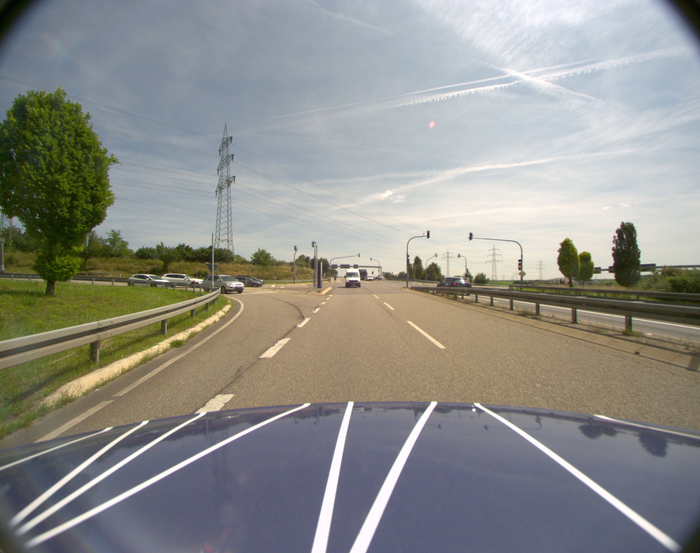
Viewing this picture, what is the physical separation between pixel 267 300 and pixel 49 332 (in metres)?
10.9

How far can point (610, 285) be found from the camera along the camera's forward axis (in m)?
24.1

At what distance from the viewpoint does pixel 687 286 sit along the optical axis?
18.4m

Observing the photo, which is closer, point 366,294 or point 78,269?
point 78,269

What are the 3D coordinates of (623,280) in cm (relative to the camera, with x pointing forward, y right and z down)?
(3901, 4314, 29)

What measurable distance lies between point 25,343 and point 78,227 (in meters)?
5.68

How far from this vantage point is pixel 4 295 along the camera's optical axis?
9108mm

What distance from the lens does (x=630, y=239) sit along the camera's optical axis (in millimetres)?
38653

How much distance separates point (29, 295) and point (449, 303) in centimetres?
1795

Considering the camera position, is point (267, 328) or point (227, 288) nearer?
point (267, 328)

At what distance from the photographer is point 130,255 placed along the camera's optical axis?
53351 mm

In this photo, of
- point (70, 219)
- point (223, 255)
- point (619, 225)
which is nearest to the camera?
point (70, 219)

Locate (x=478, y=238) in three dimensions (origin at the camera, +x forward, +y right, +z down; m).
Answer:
(28.64, 14.76, -4.74)

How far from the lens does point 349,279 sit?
32.3 m

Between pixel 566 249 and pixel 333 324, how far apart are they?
30.1m

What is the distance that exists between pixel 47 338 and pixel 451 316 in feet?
40.0

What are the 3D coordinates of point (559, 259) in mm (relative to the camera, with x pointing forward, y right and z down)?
(26840, 22734, -2157)

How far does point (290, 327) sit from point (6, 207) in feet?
35.2

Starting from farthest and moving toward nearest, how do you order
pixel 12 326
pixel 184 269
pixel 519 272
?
pixel 184 269 > pixel 519 272 > pixel 12 326

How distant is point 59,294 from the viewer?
10.7 meters

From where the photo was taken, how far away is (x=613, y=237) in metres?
40.6

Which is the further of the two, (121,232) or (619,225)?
(121,232)

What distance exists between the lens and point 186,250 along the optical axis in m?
55.9
